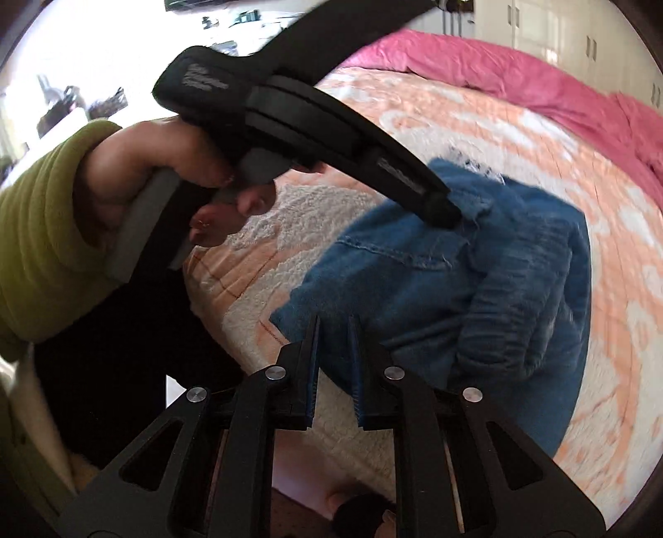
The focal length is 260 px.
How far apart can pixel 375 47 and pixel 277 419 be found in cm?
107.8

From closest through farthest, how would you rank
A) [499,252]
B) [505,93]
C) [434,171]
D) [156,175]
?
[156,175], [499,252], [434,171], [505,93]

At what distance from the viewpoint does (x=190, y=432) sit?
0.05 metres

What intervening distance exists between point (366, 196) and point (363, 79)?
1.869ft

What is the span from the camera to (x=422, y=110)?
38.3 cm

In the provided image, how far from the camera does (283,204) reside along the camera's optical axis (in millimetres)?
230

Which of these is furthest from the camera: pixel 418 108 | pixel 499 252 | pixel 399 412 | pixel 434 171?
pixel 418 108

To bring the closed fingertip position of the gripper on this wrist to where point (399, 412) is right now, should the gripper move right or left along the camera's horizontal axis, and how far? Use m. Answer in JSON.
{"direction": "right", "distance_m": 0.019}

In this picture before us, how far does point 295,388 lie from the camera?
7.5 cm

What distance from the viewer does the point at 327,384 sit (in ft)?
0.47

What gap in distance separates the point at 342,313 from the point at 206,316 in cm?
14.1

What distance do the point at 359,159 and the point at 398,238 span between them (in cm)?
8.0

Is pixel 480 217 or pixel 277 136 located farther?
pixel 480 217

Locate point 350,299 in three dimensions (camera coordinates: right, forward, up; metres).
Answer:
(0.010, 0.134, -0.018)

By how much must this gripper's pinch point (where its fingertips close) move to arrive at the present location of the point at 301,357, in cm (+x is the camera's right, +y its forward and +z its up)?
(-1.2, -3.9, 0.2)

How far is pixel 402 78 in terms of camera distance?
0.57 m

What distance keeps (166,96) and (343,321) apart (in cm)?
12.5

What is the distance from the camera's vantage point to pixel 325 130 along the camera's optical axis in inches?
2.83

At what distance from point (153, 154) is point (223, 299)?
5.58 inches

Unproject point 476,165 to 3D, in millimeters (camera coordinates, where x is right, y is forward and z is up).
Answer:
(137, 199, 93)

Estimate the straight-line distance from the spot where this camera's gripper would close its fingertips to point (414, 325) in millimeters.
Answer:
42

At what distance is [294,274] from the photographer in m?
0.19

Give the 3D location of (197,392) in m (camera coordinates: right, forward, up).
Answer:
(-0.041, 0.065, -0.040)

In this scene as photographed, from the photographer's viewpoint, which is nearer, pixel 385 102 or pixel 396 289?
pixel 396 289

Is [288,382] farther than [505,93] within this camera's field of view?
No

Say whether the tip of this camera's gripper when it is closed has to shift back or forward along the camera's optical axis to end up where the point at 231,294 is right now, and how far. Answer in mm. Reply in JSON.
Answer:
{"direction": "forward", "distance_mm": 65}

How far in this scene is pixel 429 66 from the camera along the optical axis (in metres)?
0.60
